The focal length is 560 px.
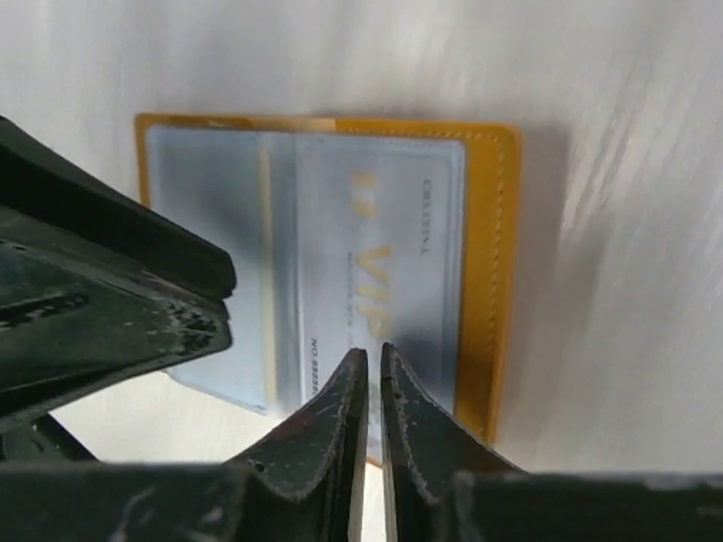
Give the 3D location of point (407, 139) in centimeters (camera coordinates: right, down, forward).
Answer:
(1.2, -3.4, 14.5)

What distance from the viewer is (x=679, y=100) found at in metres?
0.117

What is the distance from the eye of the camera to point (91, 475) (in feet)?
0.112

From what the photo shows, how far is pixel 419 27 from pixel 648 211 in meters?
0.075

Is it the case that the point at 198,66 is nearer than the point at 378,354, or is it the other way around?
the point at 378,354

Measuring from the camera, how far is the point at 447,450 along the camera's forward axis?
8.2 centimetres

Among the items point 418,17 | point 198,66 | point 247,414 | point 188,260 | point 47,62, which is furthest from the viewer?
point 47,62

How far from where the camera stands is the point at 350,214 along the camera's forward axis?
0.521 ft

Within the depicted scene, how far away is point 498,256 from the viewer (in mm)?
141

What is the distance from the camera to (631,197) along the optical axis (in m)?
0.126

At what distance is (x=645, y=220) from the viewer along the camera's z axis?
125mm

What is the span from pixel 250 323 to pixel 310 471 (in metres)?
0.122

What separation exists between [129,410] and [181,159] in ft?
0.447

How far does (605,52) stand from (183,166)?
0.454ft

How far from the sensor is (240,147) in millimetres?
179

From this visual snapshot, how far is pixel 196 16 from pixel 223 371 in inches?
4.88

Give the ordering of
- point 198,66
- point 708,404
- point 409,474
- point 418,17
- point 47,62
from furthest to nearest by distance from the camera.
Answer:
point 47,62 → point 198,66 → point 418,17 → point 708,404 → point 409,474

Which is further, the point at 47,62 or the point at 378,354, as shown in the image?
the point at 47,62

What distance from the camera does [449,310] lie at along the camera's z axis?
0.147m

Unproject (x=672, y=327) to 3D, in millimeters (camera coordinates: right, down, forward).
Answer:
(72, 13, 126)

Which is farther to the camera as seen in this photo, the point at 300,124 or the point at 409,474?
the point at 300,124

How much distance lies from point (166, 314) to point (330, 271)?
48 millimetres

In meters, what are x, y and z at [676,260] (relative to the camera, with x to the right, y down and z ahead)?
(0.072, -0.002, 0.123)
